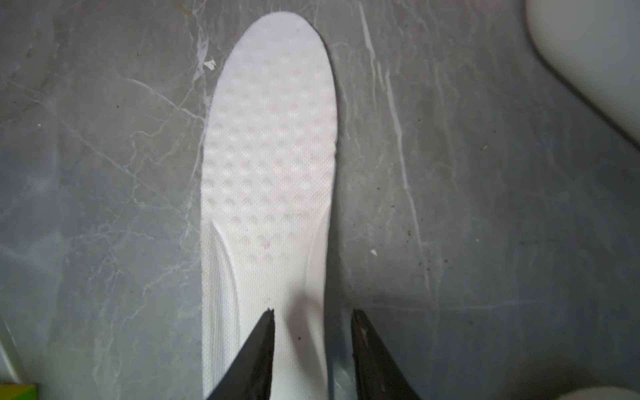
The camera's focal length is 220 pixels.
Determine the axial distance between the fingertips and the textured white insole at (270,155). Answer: 5.3 centimetres
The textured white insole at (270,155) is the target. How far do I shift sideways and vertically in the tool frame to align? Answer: Left 2.4 centimetres and up 5.2 centimetres
